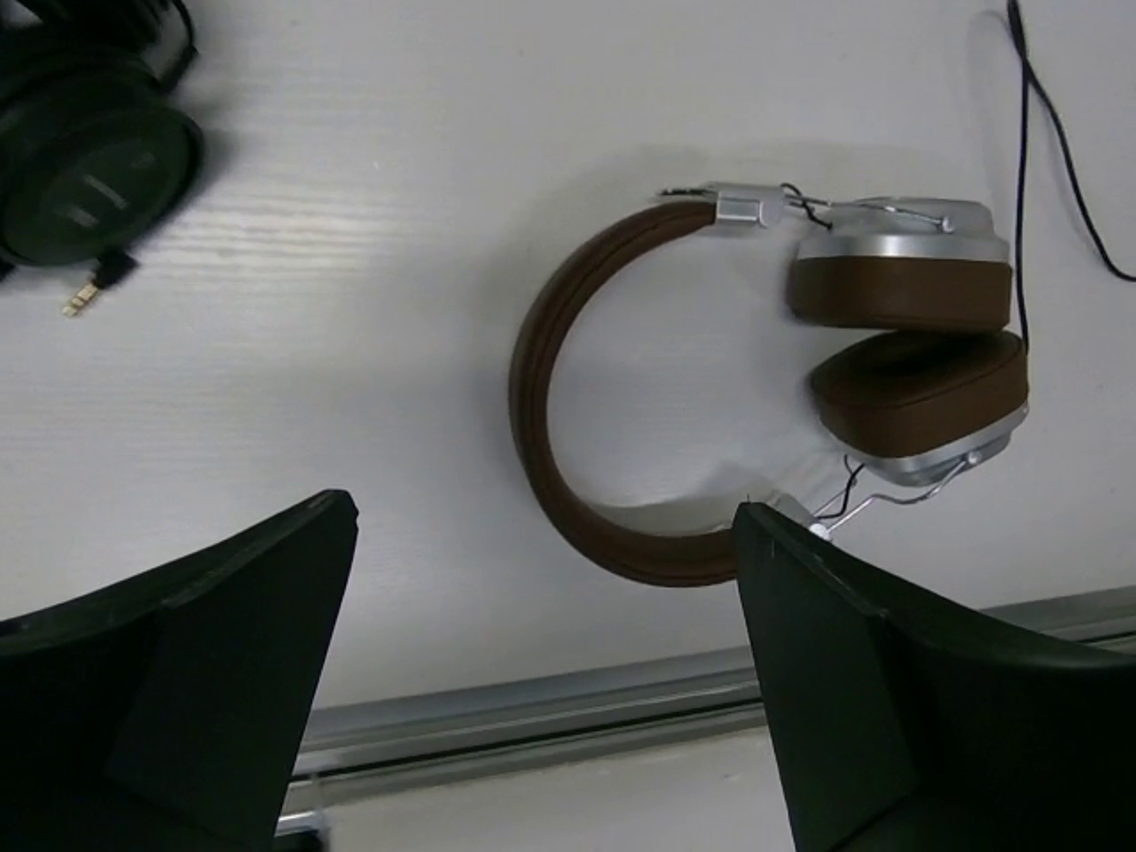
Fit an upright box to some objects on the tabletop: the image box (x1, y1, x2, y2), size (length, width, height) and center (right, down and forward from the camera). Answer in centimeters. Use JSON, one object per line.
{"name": "brown headphones", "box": [509, 185, 1028, 588], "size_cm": [18.5, 14.4, 7.2], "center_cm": [7.1, -2.0, 26.7]}

